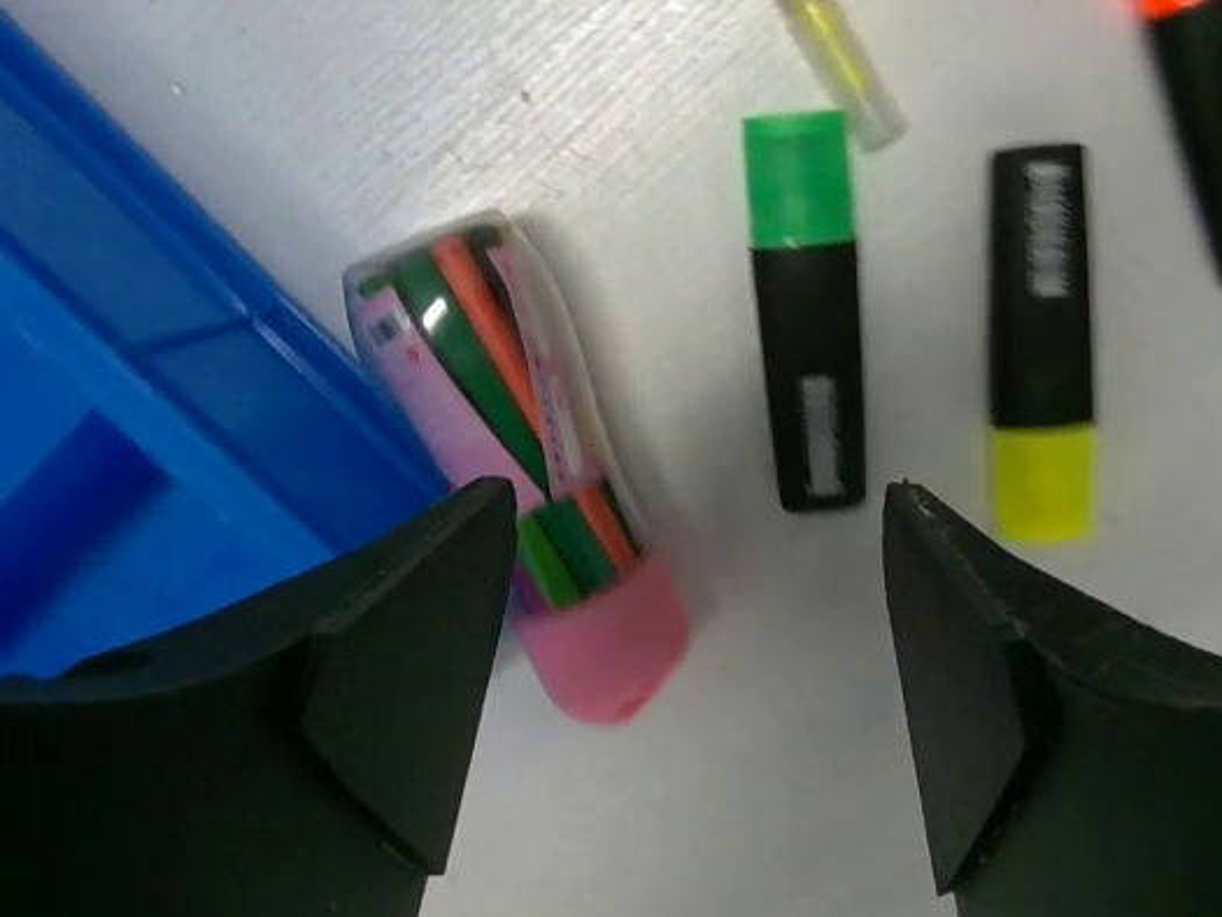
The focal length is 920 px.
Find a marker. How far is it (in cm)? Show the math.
Pixel: (804, 252)
Edges: (795, 116), (821, 508)
Span in pixels = sqrt((821 - 795)**2 + (508 - 116)**2) = 393 px
Physical span ~ 10.2 cm
Depth = focal length * physical span / span in pixels = 920 * 10.2 / 393 = 23.9 cm
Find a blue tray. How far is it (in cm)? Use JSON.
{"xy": [199, 450], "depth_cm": 18.2}
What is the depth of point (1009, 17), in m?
0.230
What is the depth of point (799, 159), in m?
0.224
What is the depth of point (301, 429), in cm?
21.6
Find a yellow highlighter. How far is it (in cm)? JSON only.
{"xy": [820, 24], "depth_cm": 22.7}
